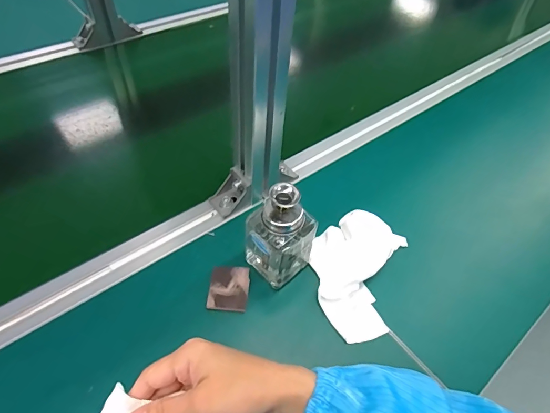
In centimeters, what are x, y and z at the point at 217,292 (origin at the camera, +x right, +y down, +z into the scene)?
(-5.8, 8.7, 38.6)

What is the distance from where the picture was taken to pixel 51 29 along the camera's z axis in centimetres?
104.7

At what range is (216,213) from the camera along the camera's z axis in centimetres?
45.5

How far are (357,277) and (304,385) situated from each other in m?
0.13

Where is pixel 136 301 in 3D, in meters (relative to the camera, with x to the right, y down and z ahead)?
(-0.137, 0.094, 0.380)

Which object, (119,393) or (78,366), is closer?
(119,393)

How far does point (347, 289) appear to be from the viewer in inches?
15.08

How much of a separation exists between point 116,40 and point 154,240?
43.0cm

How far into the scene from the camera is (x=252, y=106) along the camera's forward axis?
14.02 inches

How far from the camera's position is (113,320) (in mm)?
369

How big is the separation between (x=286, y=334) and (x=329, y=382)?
0.311 feet

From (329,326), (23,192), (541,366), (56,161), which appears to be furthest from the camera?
(541,366)

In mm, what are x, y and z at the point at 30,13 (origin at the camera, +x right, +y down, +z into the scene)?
(-625, -493, 975)

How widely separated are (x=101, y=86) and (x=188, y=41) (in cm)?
17.9

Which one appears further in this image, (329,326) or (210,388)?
(329,326)

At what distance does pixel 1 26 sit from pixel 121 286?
95.0 centimetres

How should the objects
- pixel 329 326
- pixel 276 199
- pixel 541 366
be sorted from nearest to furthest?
pixel 276 199 → pixel 329 326 → pixel 541 366

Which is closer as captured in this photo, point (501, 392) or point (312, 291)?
point (312, 291)

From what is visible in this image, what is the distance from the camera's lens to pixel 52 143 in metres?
0.55

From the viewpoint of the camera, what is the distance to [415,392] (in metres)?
0.29

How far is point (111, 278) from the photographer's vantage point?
1.290 ft

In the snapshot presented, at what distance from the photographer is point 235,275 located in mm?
398

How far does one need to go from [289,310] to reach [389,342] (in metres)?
0.10
